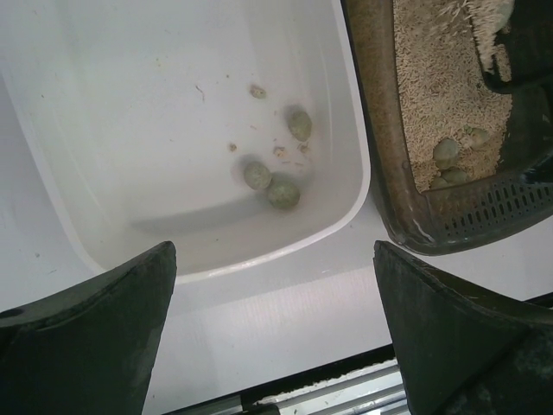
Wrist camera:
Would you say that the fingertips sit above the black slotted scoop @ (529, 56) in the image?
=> no
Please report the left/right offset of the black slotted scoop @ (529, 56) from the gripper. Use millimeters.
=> 308 mm right
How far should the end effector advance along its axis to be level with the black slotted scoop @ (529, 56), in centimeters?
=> 31.7 cm
